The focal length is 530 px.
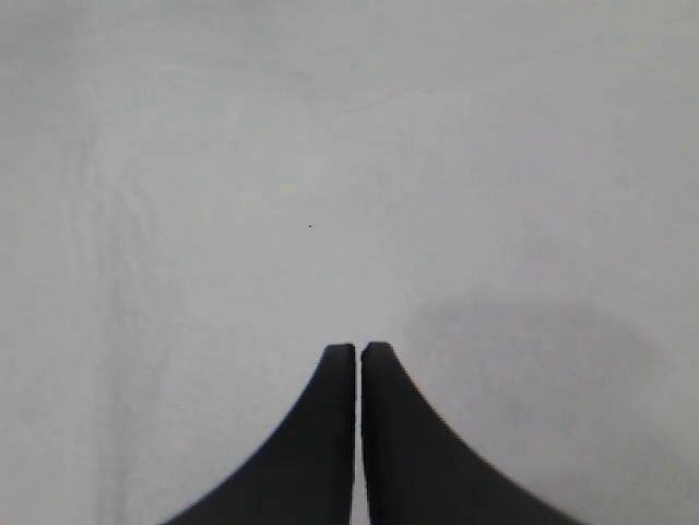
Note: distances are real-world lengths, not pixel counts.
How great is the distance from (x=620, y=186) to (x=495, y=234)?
7.2 cm

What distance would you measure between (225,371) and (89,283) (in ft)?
0.280

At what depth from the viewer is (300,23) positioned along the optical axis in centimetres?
38.8

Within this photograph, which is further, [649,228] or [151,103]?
[151,103]

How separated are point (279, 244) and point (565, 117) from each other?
17.7 cm

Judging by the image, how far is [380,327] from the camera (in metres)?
0.227

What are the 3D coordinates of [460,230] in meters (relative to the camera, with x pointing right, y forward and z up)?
(0.051, 0.258, 0.005)

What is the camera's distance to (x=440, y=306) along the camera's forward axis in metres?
0.232

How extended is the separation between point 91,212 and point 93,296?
0.056m

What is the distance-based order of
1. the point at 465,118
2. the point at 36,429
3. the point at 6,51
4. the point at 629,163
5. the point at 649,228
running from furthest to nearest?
the point at 6,51 > the point at 465,118 > the point at 629,163 > the point at 649,228 > the point at 36,429

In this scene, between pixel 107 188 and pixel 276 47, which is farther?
pixel 276 47

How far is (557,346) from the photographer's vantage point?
0.710 feet

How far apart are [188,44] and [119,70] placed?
50mm

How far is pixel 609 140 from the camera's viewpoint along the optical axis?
0.291 meters

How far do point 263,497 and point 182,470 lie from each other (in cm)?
14.3

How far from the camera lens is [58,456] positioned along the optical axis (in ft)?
0.662

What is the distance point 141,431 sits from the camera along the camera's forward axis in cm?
20.5

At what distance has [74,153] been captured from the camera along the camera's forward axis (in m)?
0.314

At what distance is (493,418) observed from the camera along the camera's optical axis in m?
0.200

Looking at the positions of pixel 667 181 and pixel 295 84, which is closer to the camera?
pixel 667 181

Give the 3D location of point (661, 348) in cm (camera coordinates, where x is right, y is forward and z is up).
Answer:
(12.1, 21.3, -4.2)

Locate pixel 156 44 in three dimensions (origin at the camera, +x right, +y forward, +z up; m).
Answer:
(-0.139, 0.384, 0.139)

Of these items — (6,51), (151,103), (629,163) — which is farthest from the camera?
(6,51)
